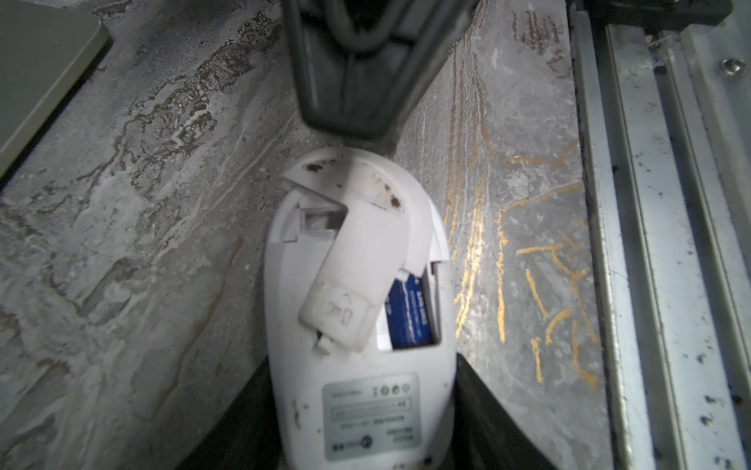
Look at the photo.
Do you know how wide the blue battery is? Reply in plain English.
Around 0.5 inches, I'd say.
